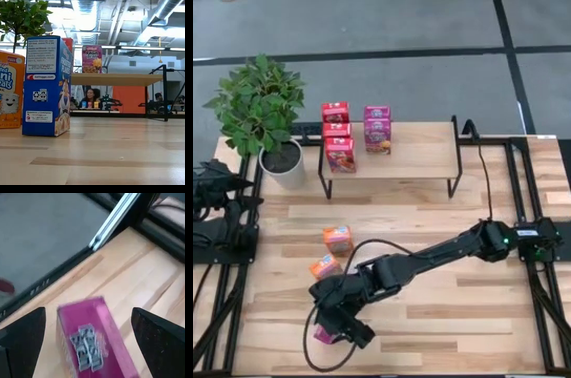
I need to know whether the small magenta-purple cardboard cereal box located at [93, 337] is less than 4 centimetres from the hand's fingertips. Yes or no?
Yes
